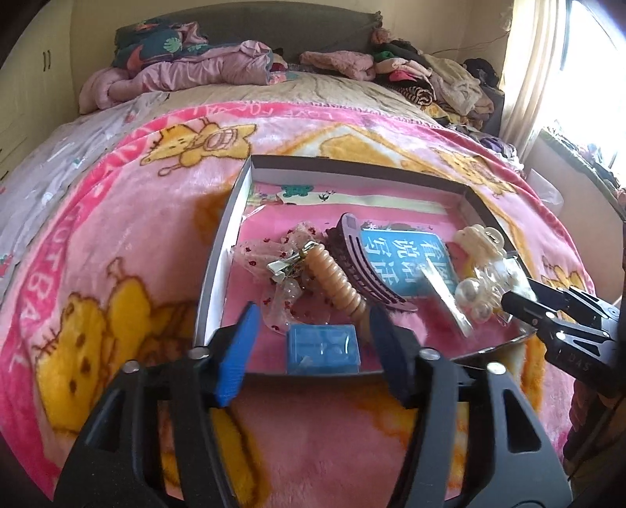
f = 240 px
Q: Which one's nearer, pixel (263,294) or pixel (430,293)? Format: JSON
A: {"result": "pixel (263,294)"}
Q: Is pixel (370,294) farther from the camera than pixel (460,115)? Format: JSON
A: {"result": false}
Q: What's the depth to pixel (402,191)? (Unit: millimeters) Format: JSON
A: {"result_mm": 293}
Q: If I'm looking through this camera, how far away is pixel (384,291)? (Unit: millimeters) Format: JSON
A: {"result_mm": 170}
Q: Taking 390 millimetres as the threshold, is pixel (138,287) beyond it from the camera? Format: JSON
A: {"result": false}
